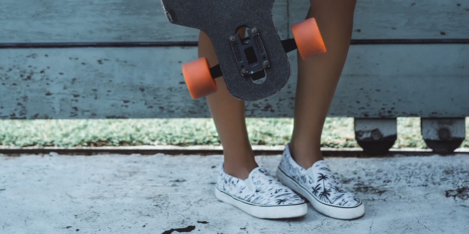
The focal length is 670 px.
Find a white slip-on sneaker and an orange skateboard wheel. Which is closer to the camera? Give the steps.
White slip-on sneaker: at (259, 195), depth ≈ 158.0 cm
Orange skateboard wheel: at (308, 38), depth ≈ 129.1 cm
Compare the depths: 129.1 < 158.0
Answer: orange skateboard wheel
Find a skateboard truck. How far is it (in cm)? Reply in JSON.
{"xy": [251, 55], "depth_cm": 130.8}
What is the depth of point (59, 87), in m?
2.123
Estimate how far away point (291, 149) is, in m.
1.717
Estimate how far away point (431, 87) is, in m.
2.039
